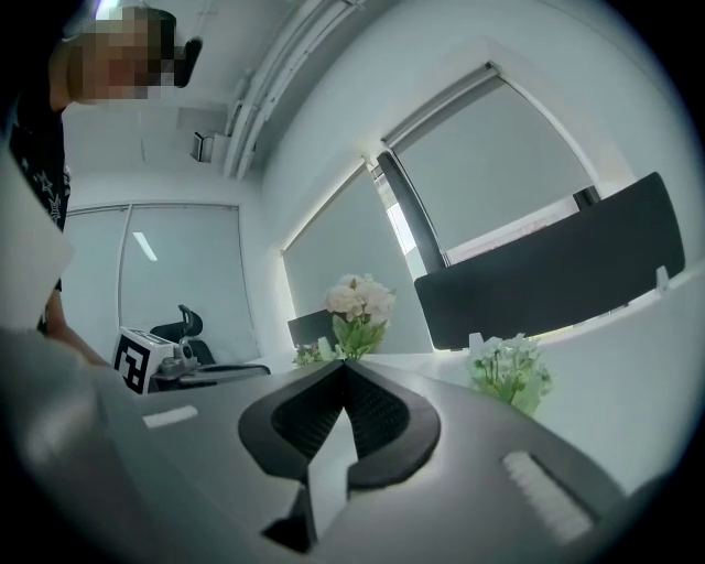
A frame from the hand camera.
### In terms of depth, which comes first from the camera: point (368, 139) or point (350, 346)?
Point (350, 346).

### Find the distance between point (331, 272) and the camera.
1.114 metres.

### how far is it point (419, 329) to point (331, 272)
0.661 metres.

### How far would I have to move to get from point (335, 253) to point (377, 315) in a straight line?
0.841 metres.

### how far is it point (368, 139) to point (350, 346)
0.969 metres.

